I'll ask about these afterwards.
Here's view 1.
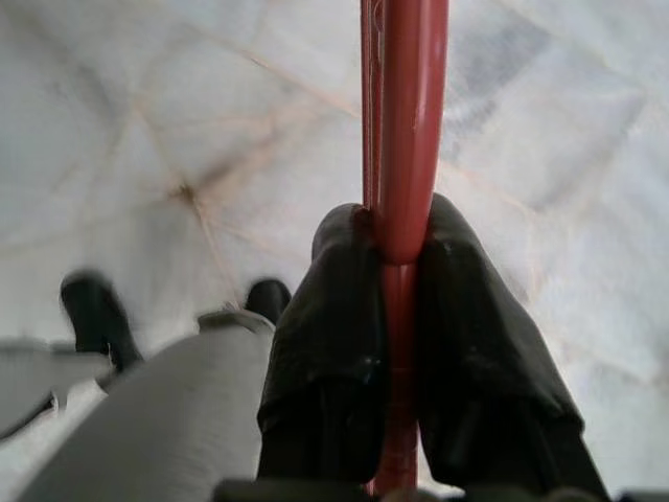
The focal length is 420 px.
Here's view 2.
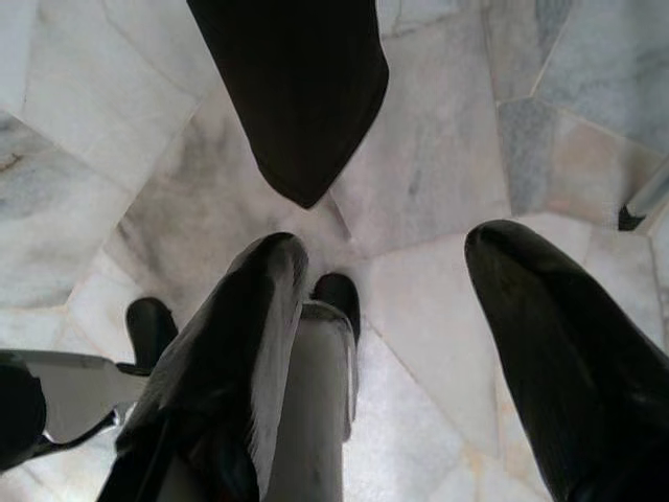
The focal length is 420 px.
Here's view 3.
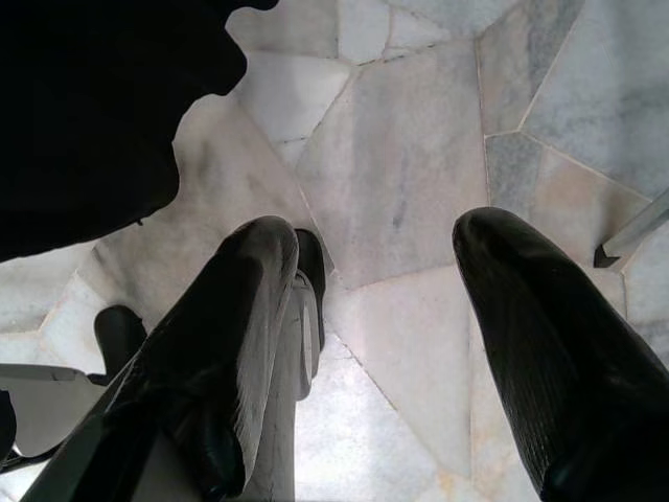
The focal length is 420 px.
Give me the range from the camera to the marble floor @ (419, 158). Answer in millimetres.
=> About 632 millimeters
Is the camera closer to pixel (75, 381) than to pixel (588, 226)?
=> Yes
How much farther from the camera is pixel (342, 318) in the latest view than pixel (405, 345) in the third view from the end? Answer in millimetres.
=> 575 millimeters
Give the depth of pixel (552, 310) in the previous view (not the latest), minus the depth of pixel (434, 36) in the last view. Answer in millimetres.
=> -558 millimeters
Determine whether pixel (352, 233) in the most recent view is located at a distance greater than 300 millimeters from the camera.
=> Yes
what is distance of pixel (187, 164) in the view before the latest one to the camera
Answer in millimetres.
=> About 649 millimeters
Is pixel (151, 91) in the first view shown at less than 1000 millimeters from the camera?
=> Yes
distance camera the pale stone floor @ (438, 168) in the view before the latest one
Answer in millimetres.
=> About 629 millimeters
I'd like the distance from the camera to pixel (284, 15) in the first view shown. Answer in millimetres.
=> About 618 millimeters
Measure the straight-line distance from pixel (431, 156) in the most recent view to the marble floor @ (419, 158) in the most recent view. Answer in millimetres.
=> About 18 millimeters
